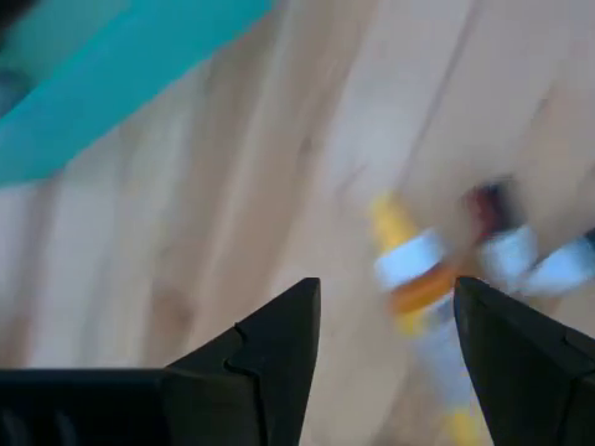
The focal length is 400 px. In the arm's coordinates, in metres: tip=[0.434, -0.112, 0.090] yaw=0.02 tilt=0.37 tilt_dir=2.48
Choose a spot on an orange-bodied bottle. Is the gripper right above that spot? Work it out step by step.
Orange-bodied bottle: pixel (415, 273)
Where the gripper would land: (422, 254)
Gap right in the image ≈ -0.002 m
Gap up in the image ≈ -0.008 m
Image right, in the arm's axes = (cos(yaw), sin(yaw)) = (cos(0.02), sin(0.02)) = (1.000, 0.020)
Image up, in the arm's axes = (-sin(yaw), cos(yaw)) = (-0.020, 1.000)
Move = gap right · image right + gap up · image up = -0.002 · (1.000, 0.020) + (-0.008) · (-0.020, 1.000) = (-0.002, -0.008) m
Goal = tip + move = (0.434, -0.112) + (-0.002, -0.008) = (0.432, -0.120) m
Length of the move = √((-0.002)² + (-0.008)²) = 0.008 m
Lined up (within 0.02 m)? 0.008 < 0.02, so yes
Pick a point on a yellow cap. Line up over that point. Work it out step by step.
Yellow cap: pixel (396, 229)
Where the gripper would land: (422, 254)
Gap right in the image ≈ -0.012 m
Gap up in the image ≈ 0.010 m
Image right, in the arm's axes = (cos(yaw), sin(yaw)) = (cos(0.02), sin(0.02)) = (1.000, 0.020)
Image up, in the arm's axes = (-sin(yaw), cos(yaw)) = (-0.020, 1.000)
Move = gap right · image right + gap up · image up = -0.012 · (1.000, 0.020) + 0.010 · (-0.020, 1.000) = (-0.012, 0.010) m
Goal = tip + move = (0.434, -0.112) + (-0.012, 0.010) = (0.422, -0.102) m
Length of the move = √((-0.012)² + 0.010²) = 0.016 m
Lined up to begin with (within 0.02 m)? 0.016 < 0.02, so yes
